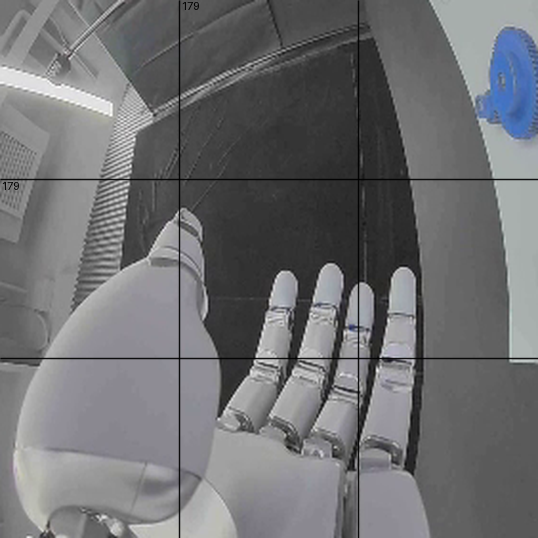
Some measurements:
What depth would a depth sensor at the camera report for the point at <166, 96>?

I'd estimate 4.0 ft.

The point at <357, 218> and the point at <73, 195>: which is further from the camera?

The point at <73, 195>.

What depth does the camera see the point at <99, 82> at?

The point at <99, 82> sits about 5.6 ft away.

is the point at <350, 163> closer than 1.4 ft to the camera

no

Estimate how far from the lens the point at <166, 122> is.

It's roughly 4.1 ft from the lens.

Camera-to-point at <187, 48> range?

It's 3.4 ft away.

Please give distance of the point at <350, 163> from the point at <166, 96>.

That's roughly 3.4 ft.

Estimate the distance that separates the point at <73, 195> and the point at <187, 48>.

The distance is about 4.6 ft.

